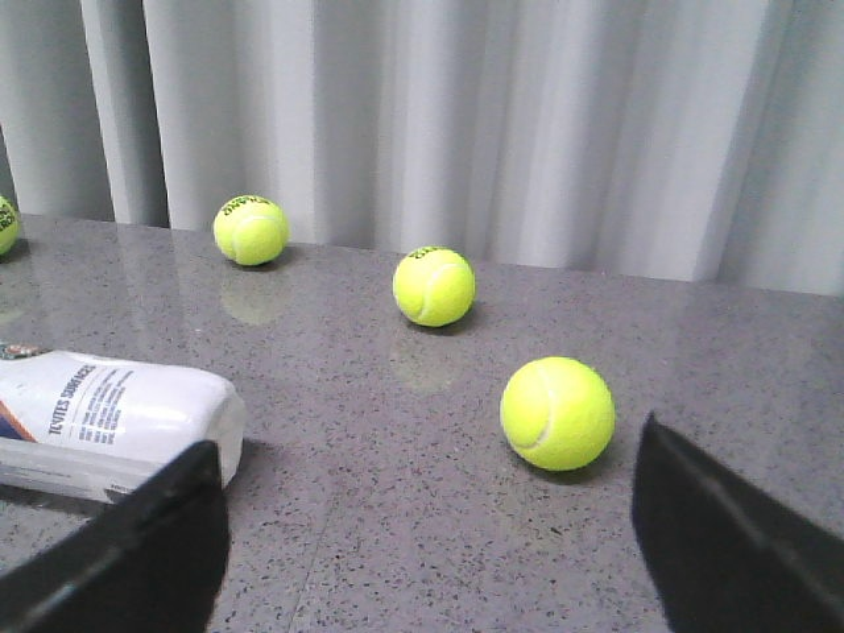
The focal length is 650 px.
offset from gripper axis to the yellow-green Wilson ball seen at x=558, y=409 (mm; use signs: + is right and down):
74, 114
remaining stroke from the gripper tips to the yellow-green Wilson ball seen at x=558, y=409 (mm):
223
